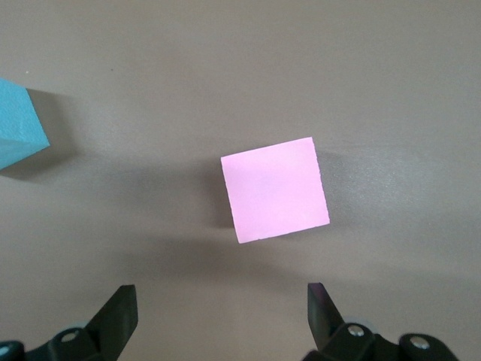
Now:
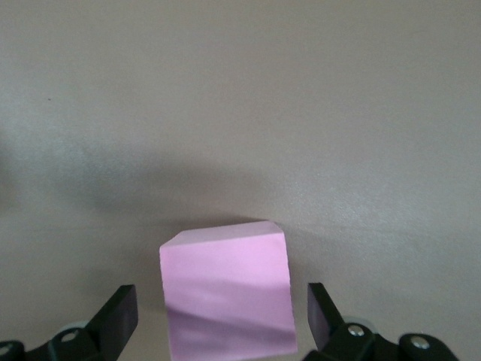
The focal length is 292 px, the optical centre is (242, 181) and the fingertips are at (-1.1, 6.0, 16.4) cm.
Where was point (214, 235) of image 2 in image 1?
[257, 150]
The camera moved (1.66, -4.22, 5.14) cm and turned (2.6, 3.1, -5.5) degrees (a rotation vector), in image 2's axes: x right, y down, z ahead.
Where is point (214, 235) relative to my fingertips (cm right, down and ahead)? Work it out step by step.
In image 1: (257, 150)
Lens distortion: small
Corrected for the turn = (257, 150) rotated by (-2.6, -3.1, 5.5) degrees = (243, 164)
Parallax in y = 164 - 235 = -71 px
Pixels from centre = 164 - 181 = -17 px
Depth = (focal length * move down - pixels from centre * move ahead) / parallax = (292 * (-4.22) - (-17) * 5.14) / (-71) = (-1232.24 - (-87.38)) / (-71) = -1144.86 / (-71) = 16.1 cm
Right of the camera = (x - centre x) * depth / focal length = (214 - 242) * 16.1 / 292 = -1.5 cm
Down from the camera = (y - centre y) * depth / focal length = (235 - 181) * 16.1 / 292 = 3.0 cm
Offset = (right, down, depth) - fingertips = (-1.5, 3.0, 16.1) - (-1.1, 6.0, 16.4) = (-0.4, -3.0, -0.3) cm
Would closing now pinch that exact spot? no
